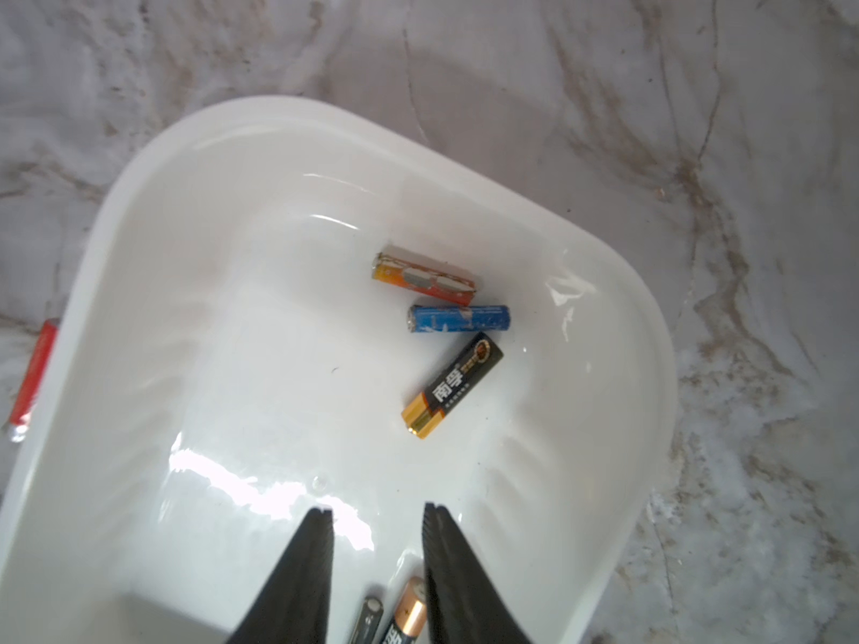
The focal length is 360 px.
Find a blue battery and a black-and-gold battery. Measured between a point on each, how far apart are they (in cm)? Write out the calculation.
Blue battery: at (427, 318), depth ≈ 15.1 cm
Black-and-gold battery: at (481, 354), depth ≈ 15.3 cm
Gap in the image plane ≈ 2.7 cm
Depth gap = 15.3 - 15.1 = 0.2 cm
Total distance = √(gap in the image plane² + depth gap²) = √(2.7² + 0.2²) = 2.7 cm
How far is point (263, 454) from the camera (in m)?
0.162
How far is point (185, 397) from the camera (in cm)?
15.8
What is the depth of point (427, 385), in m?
0.163
